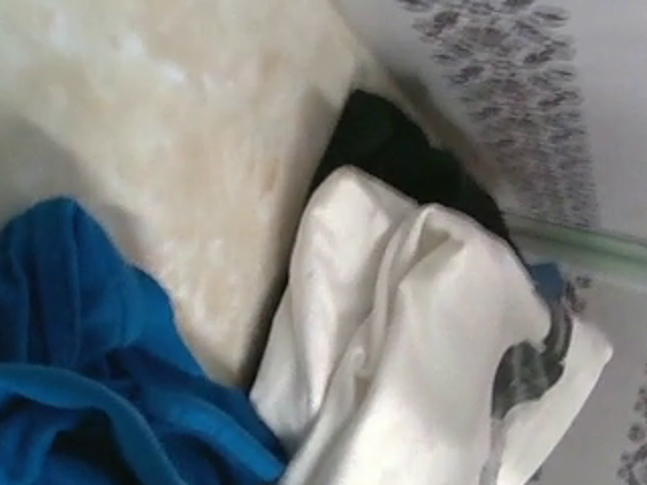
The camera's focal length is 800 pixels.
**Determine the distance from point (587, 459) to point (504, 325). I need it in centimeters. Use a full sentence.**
Measured point to point, point (587, 459) and point (504, 325) are 32.1 cm apart.

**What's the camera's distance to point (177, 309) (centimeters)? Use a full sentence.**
From where the picture was taken, point (177, 309) is about 30.0 cm away.

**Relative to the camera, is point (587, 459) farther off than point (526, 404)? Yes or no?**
yes

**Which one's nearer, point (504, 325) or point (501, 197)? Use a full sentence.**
Of the two, point (504, 325) and point (501, 197), the one nearest the camera is point (504, 325).

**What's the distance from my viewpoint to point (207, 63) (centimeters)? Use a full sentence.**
The z-distance from the camera to point (207, 63) is 28.0 cm.

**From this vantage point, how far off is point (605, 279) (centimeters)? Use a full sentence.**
Point (605, 279) lies at roughly 70.3 cm from the camera.

